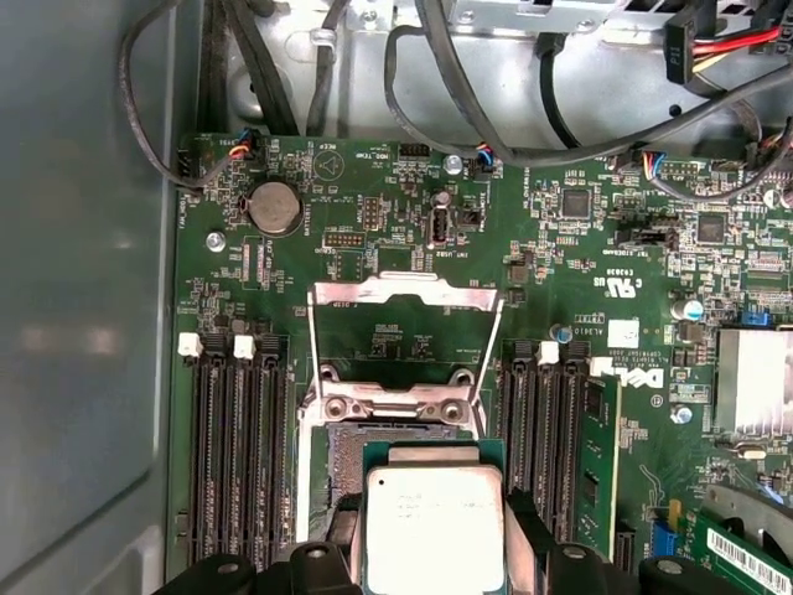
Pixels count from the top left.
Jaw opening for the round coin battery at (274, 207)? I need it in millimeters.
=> 20
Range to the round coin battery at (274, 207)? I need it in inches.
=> 7.5
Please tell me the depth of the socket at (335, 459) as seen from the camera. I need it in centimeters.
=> 19.5
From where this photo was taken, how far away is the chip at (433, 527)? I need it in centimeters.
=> 13.1
